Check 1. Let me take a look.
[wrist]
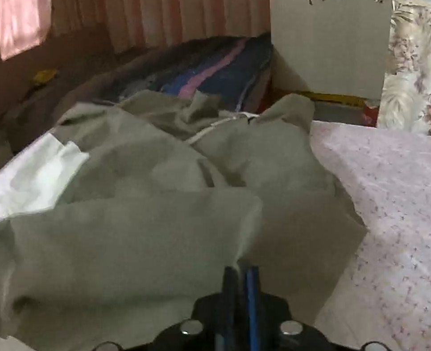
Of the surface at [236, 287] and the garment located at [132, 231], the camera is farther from the garment located at [132, 231].
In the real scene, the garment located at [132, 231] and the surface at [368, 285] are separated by eighteen centimetres, point to point.
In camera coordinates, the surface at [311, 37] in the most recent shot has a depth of two hundred thirteen centimetres.
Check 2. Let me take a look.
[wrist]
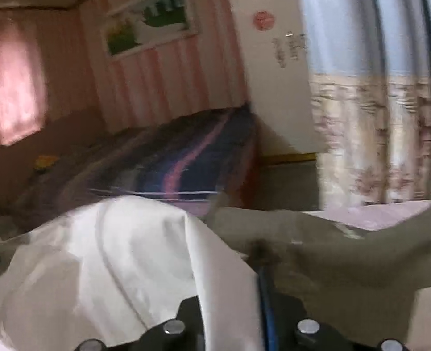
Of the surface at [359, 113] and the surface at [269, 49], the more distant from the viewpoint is the surface at [269, 49].
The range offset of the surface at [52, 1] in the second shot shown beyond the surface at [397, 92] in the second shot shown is two hundred eighteen centimetres.
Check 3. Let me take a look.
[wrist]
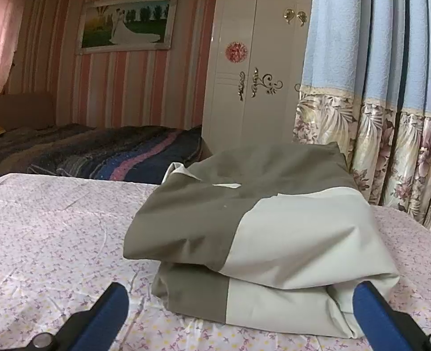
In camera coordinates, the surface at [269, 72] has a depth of two hundred fifty centimetres.
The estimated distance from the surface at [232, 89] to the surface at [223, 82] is eleven centimetres.
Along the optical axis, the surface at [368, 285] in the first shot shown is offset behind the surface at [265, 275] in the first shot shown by six centimetres.
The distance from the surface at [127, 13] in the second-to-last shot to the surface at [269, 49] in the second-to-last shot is two hundred centimetres.
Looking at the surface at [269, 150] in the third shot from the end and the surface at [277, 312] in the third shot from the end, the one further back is the surface at [269, 150] in the third shot from the end.
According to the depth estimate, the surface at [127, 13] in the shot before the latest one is two hundred ninety-eight centimetres from the camera.
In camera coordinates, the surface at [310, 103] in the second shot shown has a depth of two hundred forty centimetres.
